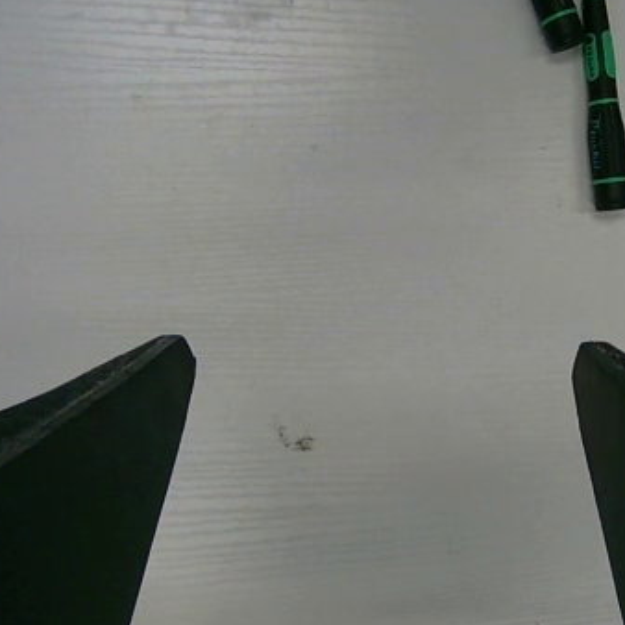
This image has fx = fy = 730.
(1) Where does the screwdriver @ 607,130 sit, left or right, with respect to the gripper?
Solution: Going by the photo, right.
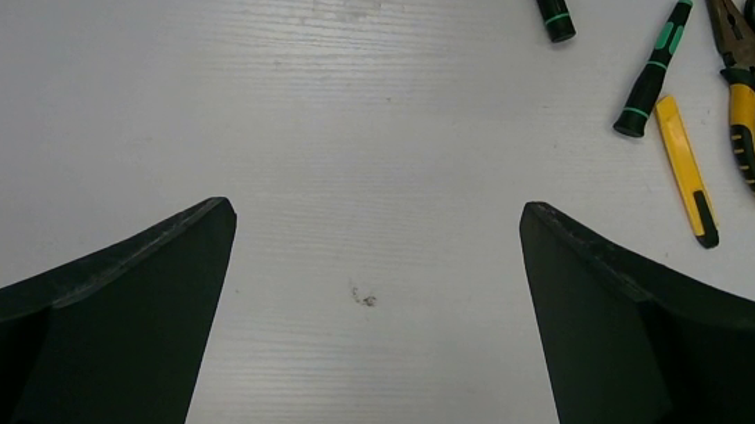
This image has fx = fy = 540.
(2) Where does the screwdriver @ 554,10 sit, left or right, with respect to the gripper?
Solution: Going by the photo, right.
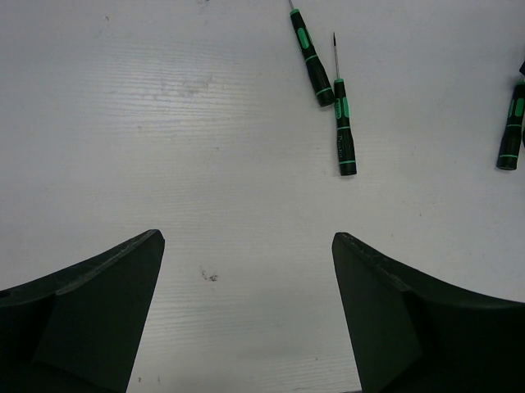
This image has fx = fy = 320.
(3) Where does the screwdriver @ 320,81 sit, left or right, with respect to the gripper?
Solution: Going by the photo, right.
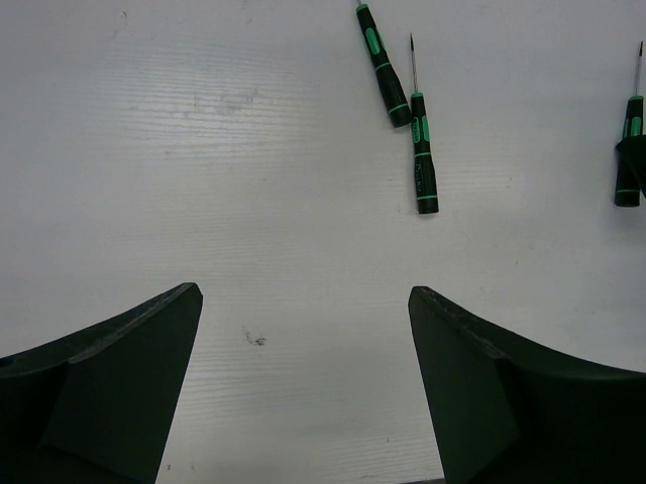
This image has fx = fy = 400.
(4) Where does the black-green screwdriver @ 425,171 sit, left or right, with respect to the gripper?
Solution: Going by the photo, right.
